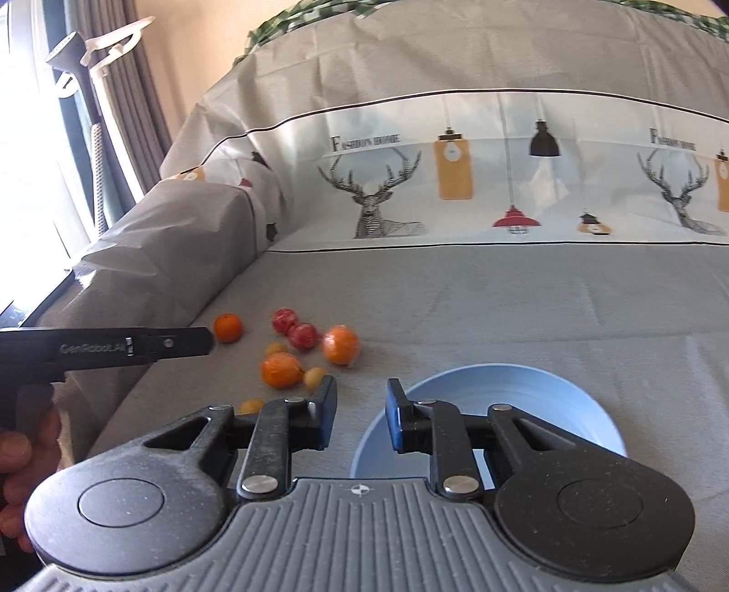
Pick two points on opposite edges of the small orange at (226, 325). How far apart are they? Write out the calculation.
Actual size ≈ 3.8 cm
Opposite edges: (222, 314), (233, 342)
Size in the image = sqrt((233 - 222)^2 + (342 - 314)^2) = 30 px
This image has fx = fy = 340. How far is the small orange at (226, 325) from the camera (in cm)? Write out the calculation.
Distance = focal length * actual size / size in the image = 340 * 3.8 / 30 = 43.1 cm
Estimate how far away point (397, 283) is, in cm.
45.5
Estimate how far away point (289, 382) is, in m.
0.33
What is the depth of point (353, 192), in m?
0.63
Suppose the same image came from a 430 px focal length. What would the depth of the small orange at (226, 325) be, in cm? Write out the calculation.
Distance = focal length * actual size / size in the image = 430 * 3.8 / 30 = 54.5 cm
